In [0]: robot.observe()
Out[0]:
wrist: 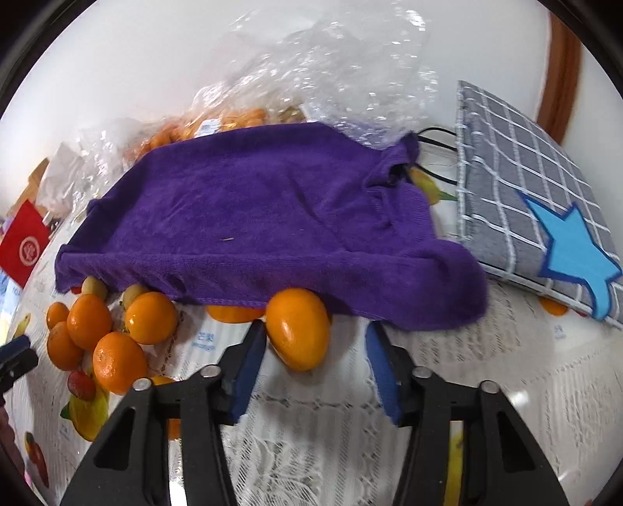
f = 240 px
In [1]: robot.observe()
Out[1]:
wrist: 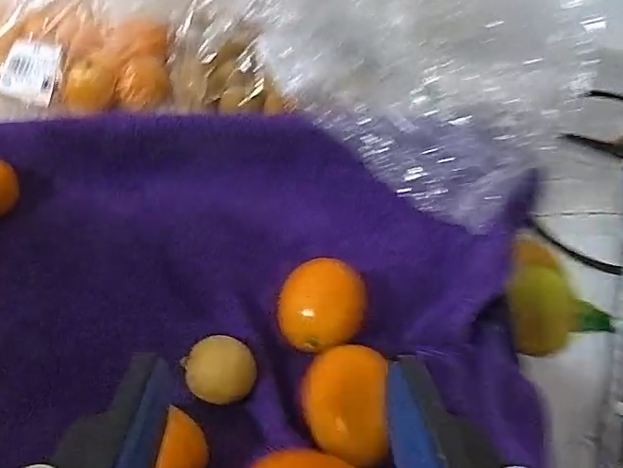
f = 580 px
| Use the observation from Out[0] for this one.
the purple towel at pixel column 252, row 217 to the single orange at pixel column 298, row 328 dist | 11cm |
